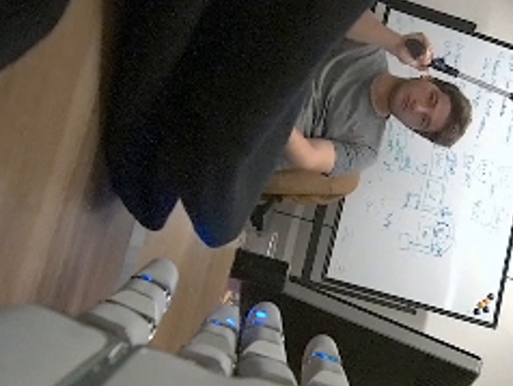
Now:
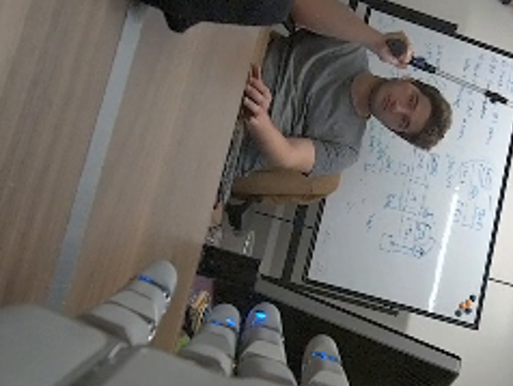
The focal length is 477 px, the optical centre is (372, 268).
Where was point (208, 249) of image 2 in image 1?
[239, 252]
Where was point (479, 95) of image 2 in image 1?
[497, 94]
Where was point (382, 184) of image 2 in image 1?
[401, 183]
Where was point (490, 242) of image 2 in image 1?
[508, 241]
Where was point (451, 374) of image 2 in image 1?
[471, 373]
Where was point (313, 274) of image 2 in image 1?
[332, 273]
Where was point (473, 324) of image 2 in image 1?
[491, 323]
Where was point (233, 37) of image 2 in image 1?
hidden
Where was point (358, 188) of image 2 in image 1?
[377, 188]
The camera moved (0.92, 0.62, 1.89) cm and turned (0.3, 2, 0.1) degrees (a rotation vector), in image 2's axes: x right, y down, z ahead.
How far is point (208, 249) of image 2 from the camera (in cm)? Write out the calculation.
Same point in image 1: (239, 252)
Lens distortion: small
Without the rotation = (239, 252) rotated by (-0.3, -2, -0.1) degrees = (221, 255)
Shift in x = 221 - 208 = 13 px
Pixels from centre = 221 - 372 = -151 px
Depth = (focal length × move right - pixels from centre × move ahead) / shift = (477 × 0.92 - (-151) × 1.89) / 13 = (438.84 - (-285.39)) / 13 = 724.23 / 13 = 55.7 cm
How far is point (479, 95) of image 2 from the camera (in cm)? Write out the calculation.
Same point in image 1: (497, 94)
Lens distortion: small, but non-square pixels can throw off triangulation
Depth ≈ 214.6 cm
